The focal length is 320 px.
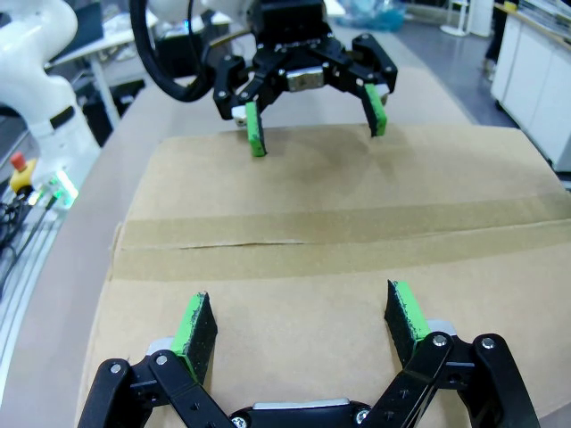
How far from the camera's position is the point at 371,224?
19.1cm

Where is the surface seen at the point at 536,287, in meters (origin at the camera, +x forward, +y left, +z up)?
(0.146, -0.146, -0.038)

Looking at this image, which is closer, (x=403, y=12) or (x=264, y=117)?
(x=264, y=117)

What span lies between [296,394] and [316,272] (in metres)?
0.065

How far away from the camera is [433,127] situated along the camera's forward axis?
260mm

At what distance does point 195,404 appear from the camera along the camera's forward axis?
0.245 ft

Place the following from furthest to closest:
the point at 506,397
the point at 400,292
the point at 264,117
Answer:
the point at 264,117 > the point at 400,292 > the point at 506,397

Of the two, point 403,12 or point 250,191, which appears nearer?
point 250,191

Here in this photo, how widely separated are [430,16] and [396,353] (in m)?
5.253

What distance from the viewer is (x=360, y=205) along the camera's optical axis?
0.202 meters

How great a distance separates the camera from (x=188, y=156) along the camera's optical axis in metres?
0.245

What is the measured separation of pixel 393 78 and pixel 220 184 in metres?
0.161

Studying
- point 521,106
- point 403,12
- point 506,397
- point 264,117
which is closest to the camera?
point 506,397

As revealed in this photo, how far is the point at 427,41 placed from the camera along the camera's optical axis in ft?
9.937

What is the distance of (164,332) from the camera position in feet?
0.483

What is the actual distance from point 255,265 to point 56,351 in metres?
0.238

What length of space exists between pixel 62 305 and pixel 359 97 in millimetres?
348

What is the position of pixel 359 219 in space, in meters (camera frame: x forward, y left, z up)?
(0.194, -0.045, 0.001)

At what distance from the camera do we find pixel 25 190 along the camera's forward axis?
59.2 cm

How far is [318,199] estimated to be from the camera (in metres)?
0.208

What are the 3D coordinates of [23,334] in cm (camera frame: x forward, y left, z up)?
(24.9, 27.9, -12.1)

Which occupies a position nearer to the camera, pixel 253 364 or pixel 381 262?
pixel 253 364

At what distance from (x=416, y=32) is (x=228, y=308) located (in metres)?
4.211
